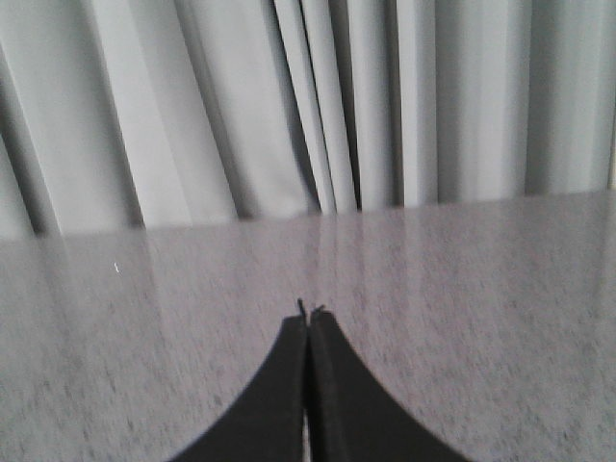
How much further away from here is pixel x=442, y=132 than pixel x=591, y=384 (meters)? 0.359 meters
Guess how far pixel x=529, y=27 is from the lens. [meters] 0.571 meters
depth of pixel x=328, y=198
[meters] 0.637 meters
Is pixel x=247, y=401 nearer than 0.2 meters to the camera or not? yep
What's the camera's distance to pixel x=173, y=170 (meters)? 0.626 meters
What is the distance between the camera and pixel x=157, y=32 (meters)? 0.576 meters
need distance pixel x=591, y=384 to pixel x=529, y=27
[meters] 0.454 meters
In three-dimensional space, how far apart are pixel x=247, y=401 and pixel x=328, y=198 (meters)? 0.564 meters
